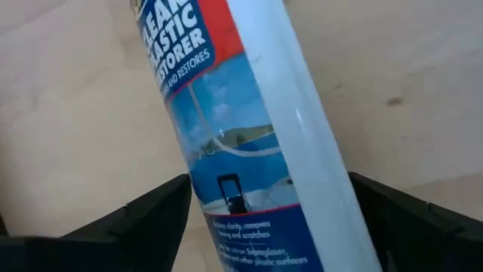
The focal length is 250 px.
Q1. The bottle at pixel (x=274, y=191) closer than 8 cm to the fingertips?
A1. yes

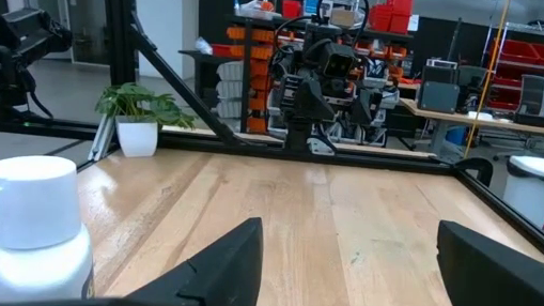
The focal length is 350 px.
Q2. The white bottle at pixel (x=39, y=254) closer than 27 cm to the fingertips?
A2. yes

